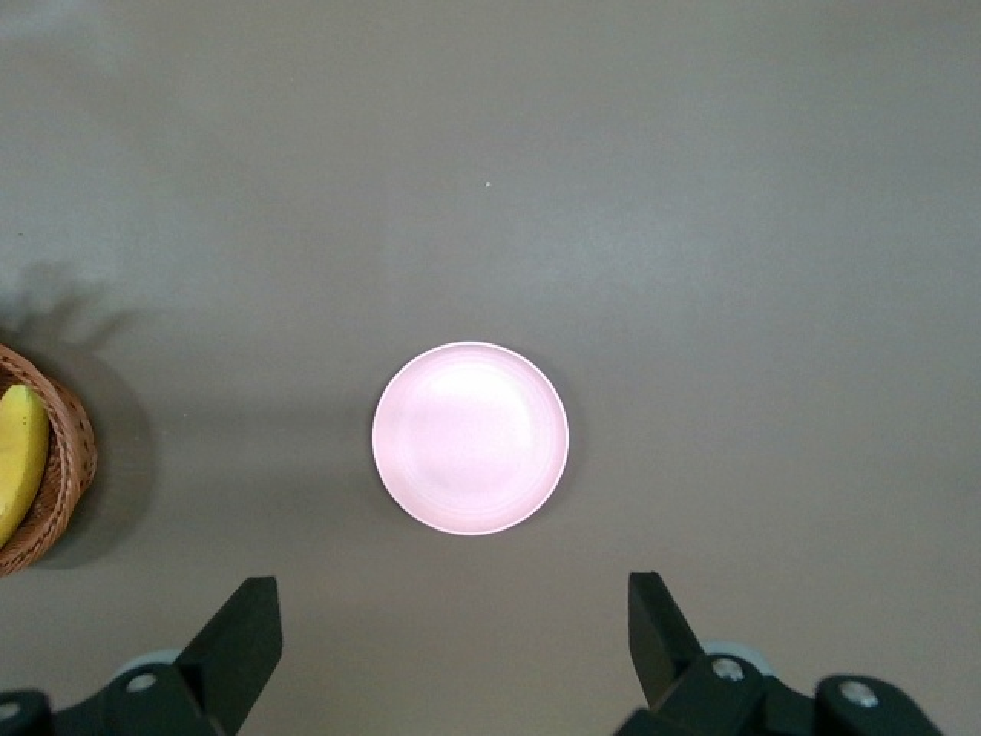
Question: Tell me the along-axis distance from the gripper's tips to the pink plate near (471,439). Roughly is fine.
Answer: 44cm

